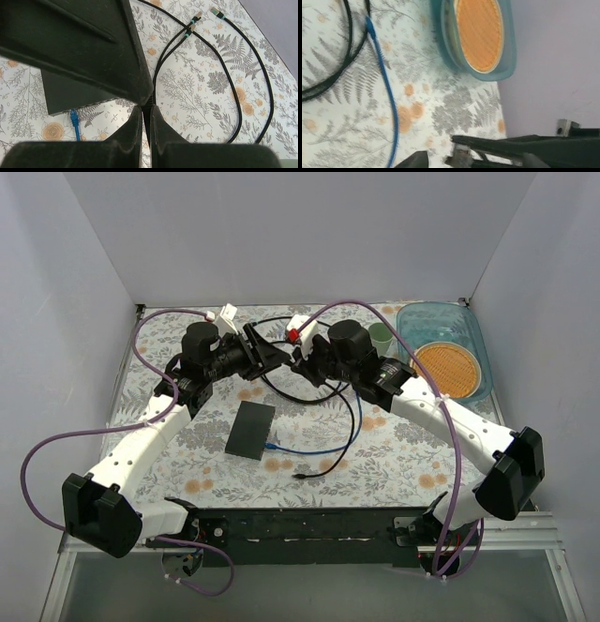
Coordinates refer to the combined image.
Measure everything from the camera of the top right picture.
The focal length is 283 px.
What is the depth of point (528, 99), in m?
0.803
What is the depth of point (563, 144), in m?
0.163
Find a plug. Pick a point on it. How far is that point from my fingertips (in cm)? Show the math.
Where the fingertips would meet: pixel (473, 158), depth ≈ 14.9 cm
Plug: pixel (459, 159), depth ≈ 16.6 cm
Ahead = object depth − fingertip depth = 16.6 − 14.9 = 1.7 cm
Right of the fingertips ≈ -0.9 cm
Down from the fingertips ≈ 0.3 cm
Distance = √(ahead² + right² + down²) = √(1.7² + (-0.9)² + 0.3²) = 1.9 cm
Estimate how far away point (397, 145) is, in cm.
46.7
